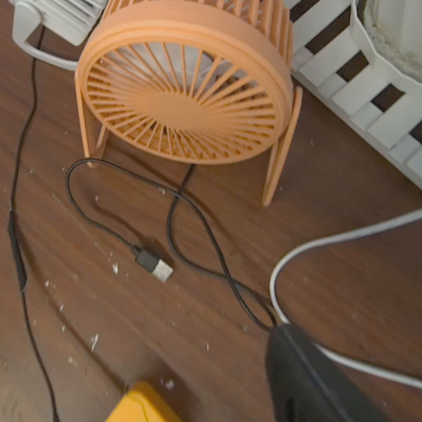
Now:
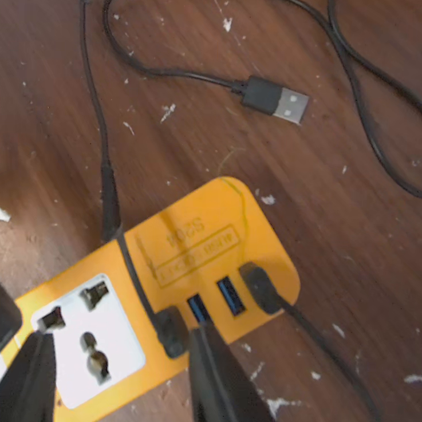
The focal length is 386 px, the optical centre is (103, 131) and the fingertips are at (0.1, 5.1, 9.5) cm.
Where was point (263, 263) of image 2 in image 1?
out of view
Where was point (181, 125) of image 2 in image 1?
[104, 349]
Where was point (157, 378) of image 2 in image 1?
out of view
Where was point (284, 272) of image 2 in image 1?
out of view
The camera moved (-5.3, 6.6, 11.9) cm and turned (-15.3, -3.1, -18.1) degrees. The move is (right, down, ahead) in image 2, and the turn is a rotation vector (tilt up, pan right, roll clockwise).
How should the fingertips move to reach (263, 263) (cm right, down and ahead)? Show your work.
In image 1: out of view, so can't triangulate
Estimated depth ≈ 13.8 cm
Right of the camera ≈ 5.7 cm
Down from the camera ≈ 4.4 cm
From the fingertips = (right, down, depth) - fingertips = (5.7, 4.4, 13.8) - (0.1, 5.1, 9.5) = (5.6, -0.7, 4.3) cm
Between the fingers? no
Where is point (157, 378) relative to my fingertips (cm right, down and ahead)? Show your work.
In image 1: out of view, so can't triangulate
Estimated depth ≈ 13.6 cm
Right of the camera ≈ 1.9 cm
Down from the camera ≈ 8.1 cm
From the fingertips = (right, down, depth) - fingertips = (1.9, 8.1, 13.6) - (0.1, 5.1, 9.5) = (1.8, 3.0, 4.1) cm
Between the fingers? no
